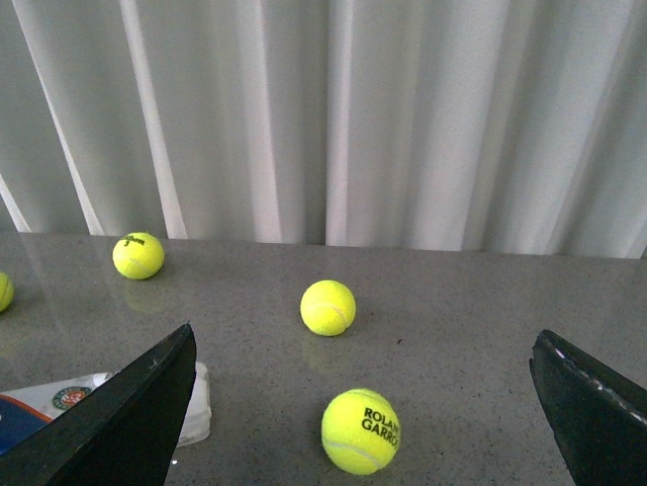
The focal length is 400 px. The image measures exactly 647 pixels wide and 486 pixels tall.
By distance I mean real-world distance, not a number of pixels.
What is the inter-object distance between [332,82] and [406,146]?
0.151 m

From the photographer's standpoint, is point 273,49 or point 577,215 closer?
point 273,49

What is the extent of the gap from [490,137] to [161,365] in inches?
24.49

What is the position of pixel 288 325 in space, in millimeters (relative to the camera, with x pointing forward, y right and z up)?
(514, -45, -99)

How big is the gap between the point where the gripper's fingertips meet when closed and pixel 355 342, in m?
0.401

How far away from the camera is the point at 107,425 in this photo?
66mm

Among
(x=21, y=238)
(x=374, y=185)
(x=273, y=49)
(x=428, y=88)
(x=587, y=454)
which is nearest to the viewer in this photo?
(x=587, y=454)

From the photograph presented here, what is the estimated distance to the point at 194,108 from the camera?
595 millimetres

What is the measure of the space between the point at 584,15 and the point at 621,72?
0.100m

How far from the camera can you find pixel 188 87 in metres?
0.576

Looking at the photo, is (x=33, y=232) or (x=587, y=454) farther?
(x=33, y=232)

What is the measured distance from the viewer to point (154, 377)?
0.079 meters

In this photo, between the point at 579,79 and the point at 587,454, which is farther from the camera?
the point at 579,79

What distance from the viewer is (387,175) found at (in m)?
0.641

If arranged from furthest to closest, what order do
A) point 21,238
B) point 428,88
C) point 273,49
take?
point 21,238
point 428,88
point 273,49

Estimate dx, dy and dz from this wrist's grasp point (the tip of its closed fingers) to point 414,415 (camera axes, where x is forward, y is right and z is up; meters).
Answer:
(0.300, 0.083, -0.145)

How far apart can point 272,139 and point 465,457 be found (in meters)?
0.461

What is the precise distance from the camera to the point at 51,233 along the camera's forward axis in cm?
72.5

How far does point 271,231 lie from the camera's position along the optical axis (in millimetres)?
689

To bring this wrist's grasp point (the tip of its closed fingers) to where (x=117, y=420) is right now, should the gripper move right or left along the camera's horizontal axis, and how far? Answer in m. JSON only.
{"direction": "left", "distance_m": 0.043}

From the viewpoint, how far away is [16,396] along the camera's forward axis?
0.411 metres

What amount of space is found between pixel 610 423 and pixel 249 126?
585mm

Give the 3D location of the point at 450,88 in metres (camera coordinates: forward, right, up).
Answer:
(0.558, 0.176, 0.222)

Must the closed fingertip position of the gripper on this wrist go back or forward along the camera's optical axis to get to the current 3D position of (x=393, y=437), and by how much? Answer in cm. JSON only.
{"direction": "forward", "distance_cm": 23.4}

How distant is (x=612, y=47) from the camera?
508 millimetres

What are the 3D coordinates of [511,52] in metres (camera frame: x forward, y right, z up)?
(0.539, 0.253, 0.264)

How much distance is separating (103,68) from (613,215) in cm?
82.8
